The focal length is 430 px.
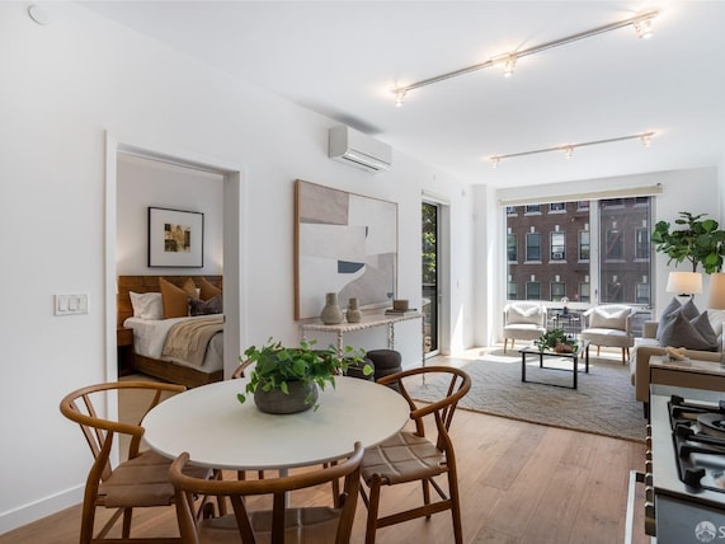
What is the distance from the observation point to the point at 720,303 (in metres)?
2.70

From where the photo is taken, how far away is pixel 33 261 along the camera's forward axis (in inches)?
84.3

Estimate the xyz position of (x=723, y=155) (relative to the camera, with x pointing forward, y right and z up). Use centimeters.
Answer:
(507, 437, 141)

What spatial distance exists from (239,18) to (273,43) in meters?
0.29

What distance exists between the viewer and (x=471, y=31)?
96.4 inches

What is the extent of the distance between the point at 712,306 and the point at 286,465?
2.98 metres

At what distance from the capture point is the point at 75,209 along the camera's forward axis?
229 centimetres

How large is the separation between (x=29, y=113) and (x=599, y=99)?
3.81 m

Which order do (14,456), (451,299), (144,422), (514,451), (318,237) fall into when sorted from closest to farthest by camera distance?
(144,422)
(14,456)
(514,451)
(318,237)
(451,299)

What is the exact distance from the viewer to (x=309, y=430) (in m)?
1.42

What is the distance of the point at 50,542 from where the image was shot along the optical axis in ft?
6.59

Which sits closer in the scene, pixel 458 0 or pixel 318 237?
pixel 458 0

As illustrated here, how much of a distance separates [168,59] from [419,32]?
1543 millimetres

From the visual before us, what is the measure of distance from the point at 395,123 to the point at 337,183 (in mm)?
785

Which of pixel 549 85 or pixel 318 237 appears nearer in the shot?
pixel 549 85

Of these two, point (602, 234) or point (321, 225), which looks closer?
point (321, 225)

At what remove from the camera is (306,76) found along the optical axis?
10.1ft

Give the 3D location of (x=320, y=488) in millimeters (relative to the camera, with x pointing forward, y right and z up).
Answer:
(2516, -243, -1266)

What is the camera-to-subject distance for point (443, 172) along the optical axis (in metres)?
5.90

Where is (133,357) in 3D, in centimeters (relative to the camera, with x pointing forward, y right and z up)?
(515, -270, -101)

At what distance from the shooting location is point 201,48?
2.70m

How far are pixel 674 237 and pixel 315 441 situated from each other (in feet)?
19.5

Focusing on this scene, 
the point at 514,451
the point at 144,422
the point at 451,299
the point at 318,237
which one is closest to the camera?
the point at 144,422
